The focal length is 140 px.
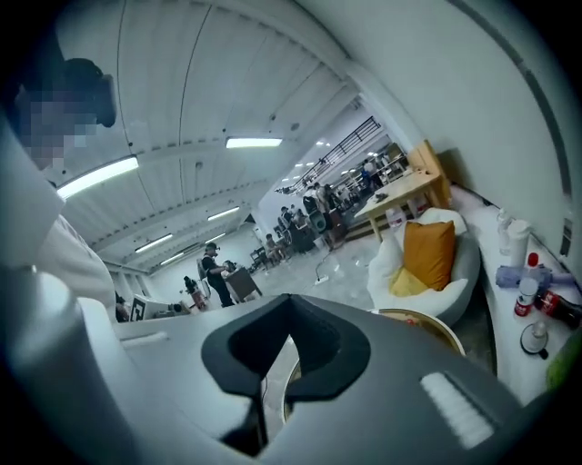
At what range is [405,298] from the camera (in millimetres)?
669

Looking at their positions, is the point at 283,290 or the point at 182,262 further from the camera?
the point at 182,262

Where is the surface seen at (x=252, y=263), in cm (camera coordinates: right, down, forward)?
(-127.6, 125.2, 446.9)

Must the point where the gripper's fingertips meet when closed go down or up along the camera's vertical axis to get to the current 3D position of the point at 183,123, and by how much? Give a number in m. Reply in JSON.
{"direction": "up", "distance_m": 1.469}

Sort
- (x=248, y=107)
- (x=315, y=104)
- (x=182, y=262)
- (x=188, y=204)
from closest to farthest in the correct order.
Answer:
1. (x=248, y=107)
2. (x=315, y=104)
3. (x=188, y=204)
4. (x=182, y=262)

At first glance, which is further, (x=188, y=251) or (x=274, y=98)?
(x=188, y=251)

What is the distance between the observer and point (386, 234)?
204.2 cm

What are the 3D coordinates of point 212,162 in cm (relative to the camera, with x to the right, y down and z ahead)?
(-159.8, -133.0, 246.4)

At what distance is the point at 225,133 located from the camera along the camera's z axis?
1.985 metres

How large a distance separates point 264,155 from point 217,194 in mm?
1767

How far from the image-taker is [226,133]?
1.998 meters

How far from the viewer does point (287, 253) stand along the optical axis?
4623 millimetres

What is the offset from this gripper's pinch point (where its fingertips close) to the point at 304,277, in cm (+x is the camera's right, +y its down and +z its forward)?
(27.7, 93.1, 246.4)

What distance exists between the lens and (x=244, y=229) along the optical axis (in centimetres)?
470.6

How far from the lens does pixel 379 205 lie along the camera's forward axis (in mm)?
1057

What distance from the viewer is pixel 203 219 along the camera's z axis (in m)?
4.442

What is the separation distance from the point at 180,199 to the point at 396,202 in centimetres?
404.8

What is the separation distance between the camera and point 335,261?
2449 millimetres

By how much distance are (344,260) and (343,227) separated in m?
1.423

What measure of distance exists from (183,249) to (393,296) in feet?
19.073

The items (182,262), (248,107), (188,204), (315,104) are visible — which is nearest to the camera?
(248,107)

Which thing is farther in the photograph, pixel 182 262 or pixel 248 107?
pixel 182 262

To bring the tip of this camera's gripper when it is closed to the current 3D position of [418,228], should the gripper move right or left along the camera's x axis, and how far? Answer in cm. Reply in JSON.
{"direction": "right", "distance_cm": 85.3}

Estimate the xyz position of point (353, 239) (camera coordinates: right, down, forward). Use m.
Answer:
(1.406, 0.280, 2.910)

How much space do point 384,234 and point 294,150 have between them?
3318 mm

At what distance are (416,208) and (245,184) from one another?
4332 mm

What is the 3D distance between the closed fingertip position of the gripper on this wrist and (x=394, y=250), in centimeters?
128.9
